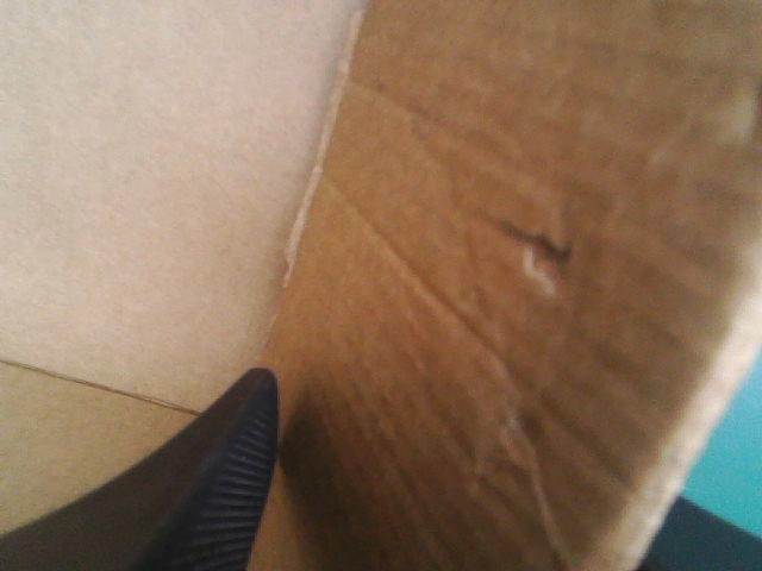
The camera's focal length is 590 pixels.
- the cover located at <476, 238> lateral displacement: Right 1 centimeter
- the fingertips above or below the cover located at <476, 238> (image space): Below
